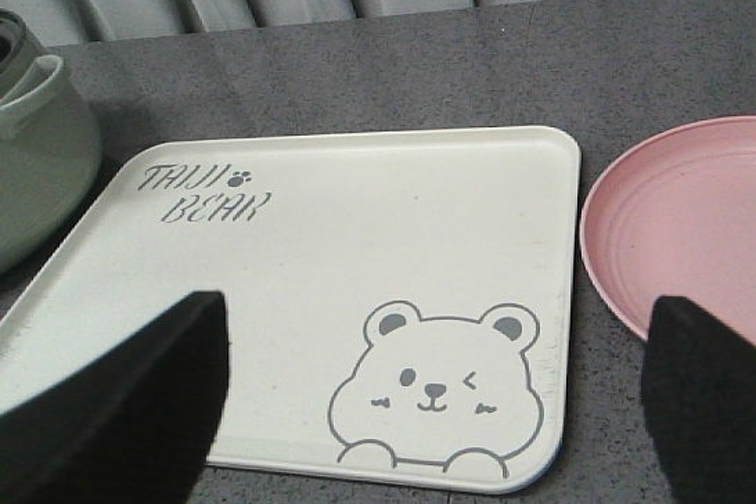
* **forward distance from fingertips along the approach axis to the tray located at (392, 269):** 28.9 centimetres
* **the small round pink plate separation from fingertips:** 34.8 centimetres
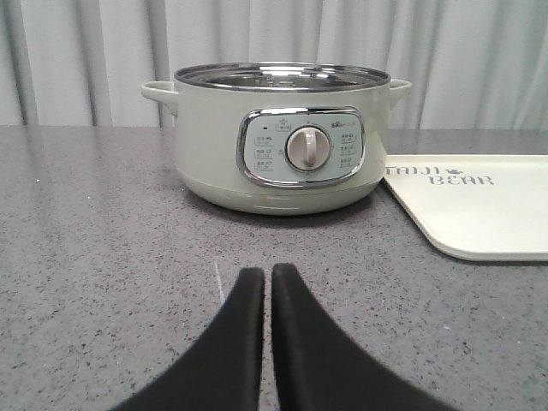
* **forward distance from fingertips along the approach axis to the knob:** 25.8 centimetres
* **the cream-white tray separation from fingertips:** 41.4 centimetres
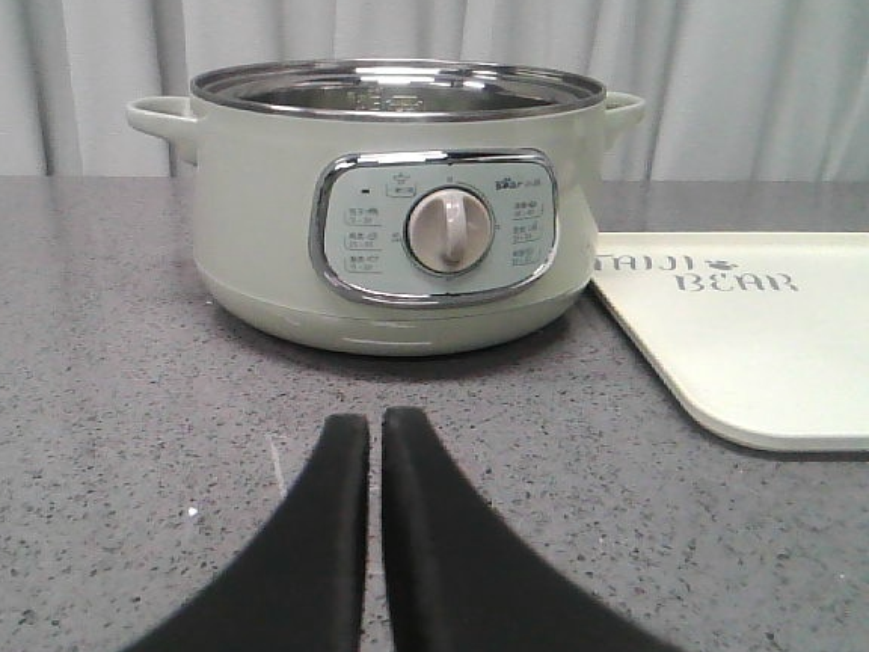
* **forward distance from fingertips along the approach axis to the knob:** 21.6 centimetres
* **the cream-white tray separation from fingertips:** 39.4 centimetres
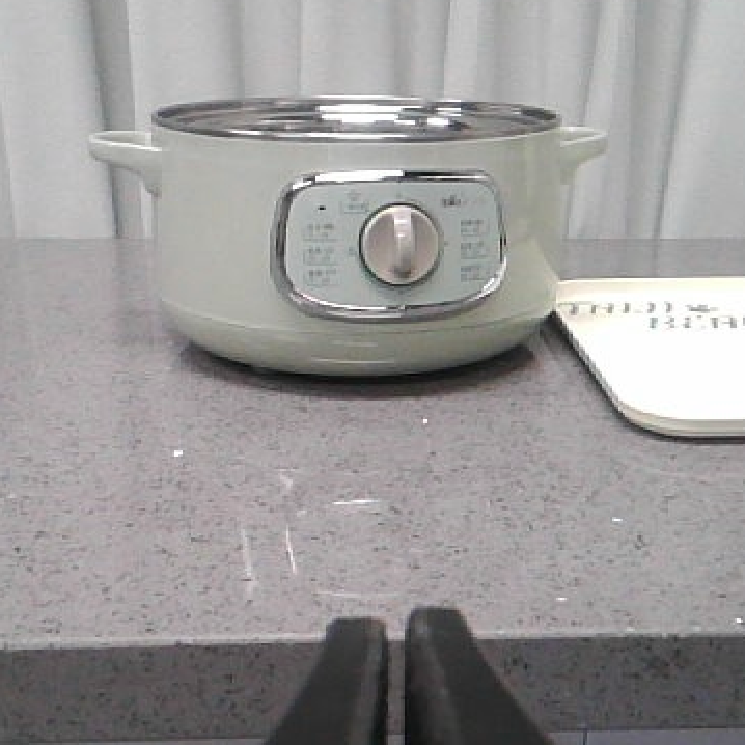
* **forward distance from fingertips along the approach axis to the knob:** 39.6 centimetres
